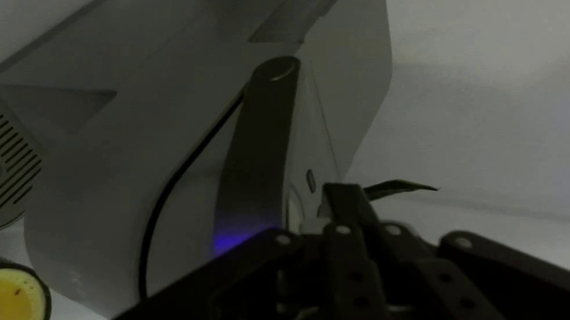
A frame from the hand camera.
By my estimate, pixel (x=440, y=130) is 0.734 m from the camera.
By my estimate, the lid at (x=260, y=145) is 0.185 m from the camera.
By my estimate, pixel (x=465, y=103) is 0.690 m from the camera.
By my estimate, pixel (x=118, y=7) is 0.407 m from the camera.
By my estimate, pixel (x=356, y=188) is 0.163 m from the camera.
By my estimate, pixel (x=96, y=315) is 0.494 m from the camera.
The distance between the lens and pixel (x=156, y=17) is 0.355 m.
